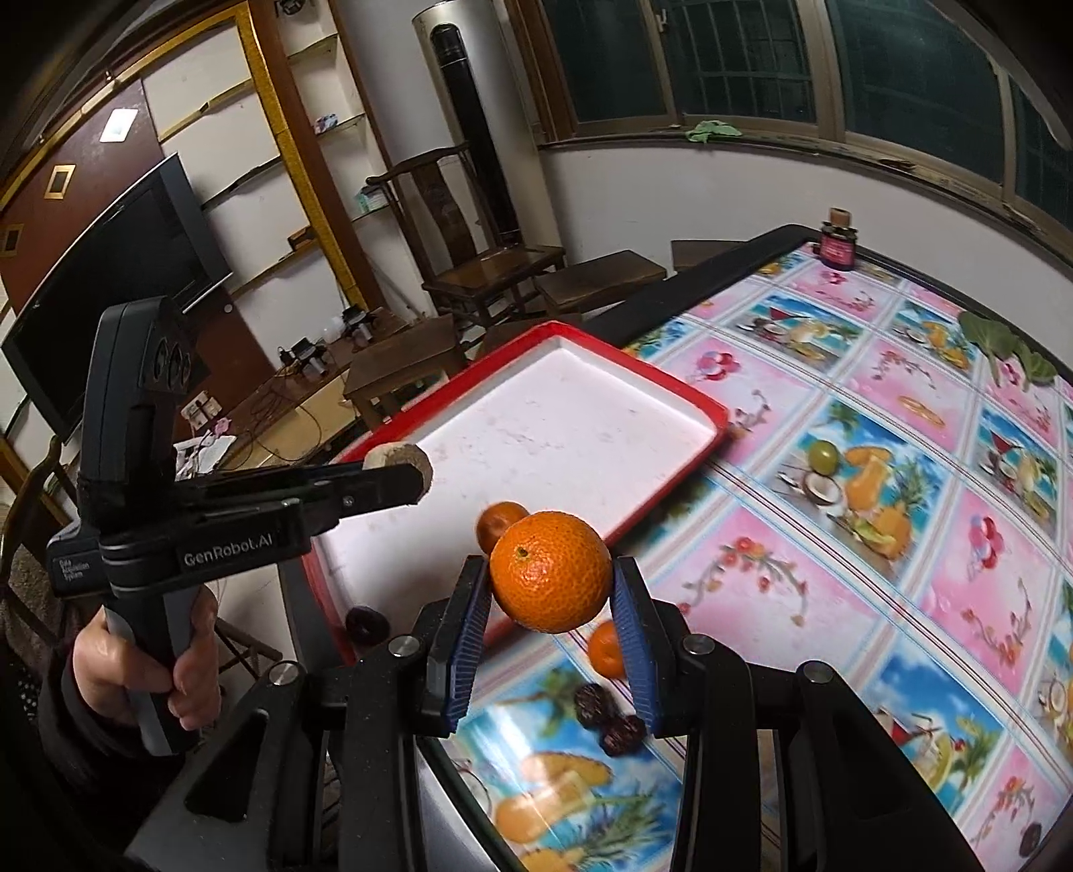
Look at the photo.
[request] Would a camera move just long enough to touch the green fruit located at x=825, y=458 be too short to touch the orange located at x=549, y=567?
[reply] no
[request] With the camera looking straight north, which compass direction, west or east, leads from the green fruit located at x=825, y=458 toward the dark fruit located at x=594, y=706?
[reply] west
[request] If you crop this photo from the bottom edge upward, is the dark fruit located at x=594, y=706 the last of the two to be cut away, compared with the green fruit located at x=825, y=458?
[reply] no
[request] If the camera may only move in a straight line, which of the orange located at x=549, y=567 or the green fruit located at x=825, y=458 is the shorter trip to bump?
[reply] the orange
